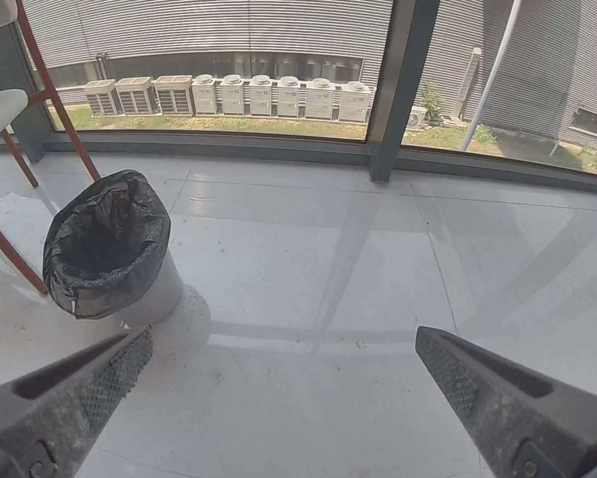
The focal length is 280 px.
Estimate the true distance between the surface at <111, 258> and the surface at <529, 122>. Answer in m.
1.47 m
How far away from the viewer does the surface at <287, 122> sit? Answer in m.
0.93 m
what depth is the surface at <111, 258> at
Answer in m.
0.51 m
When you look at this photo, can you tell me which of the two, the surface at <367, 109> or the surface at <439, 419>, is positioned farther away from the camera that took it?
the surface at <367, 109>
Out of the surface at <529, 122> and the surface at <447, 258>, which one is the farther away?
the surface at <529, 122>
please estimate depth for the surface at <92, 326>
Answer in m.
0.56 m
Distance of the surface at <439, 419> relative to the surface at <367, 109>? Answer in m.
0.91 m
